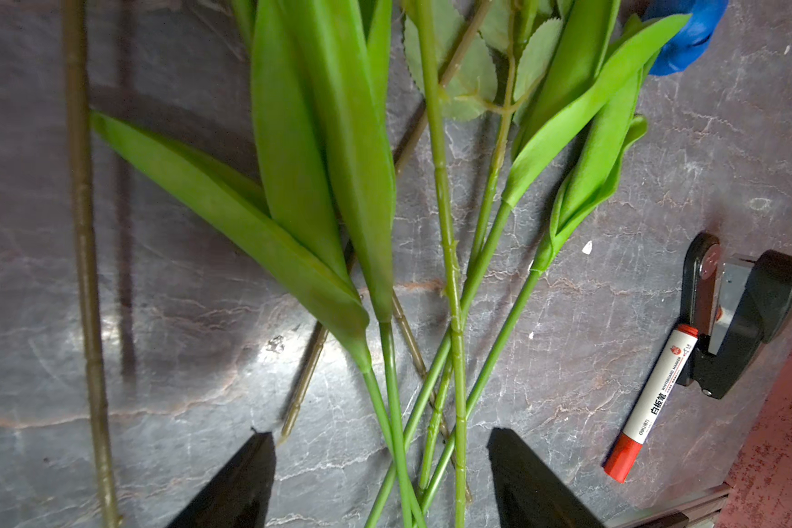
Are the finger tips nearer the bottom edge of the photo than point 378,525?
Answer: nope
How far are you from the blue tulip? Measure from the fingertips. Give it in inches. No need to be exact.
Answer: 8in
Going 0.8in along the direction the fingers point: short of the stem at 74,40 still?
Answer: yep
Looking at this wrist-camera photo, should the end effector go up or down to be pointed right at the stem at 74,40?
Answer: up
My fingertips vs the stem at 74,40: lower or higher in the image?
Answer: lower
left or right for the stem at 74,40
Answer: left
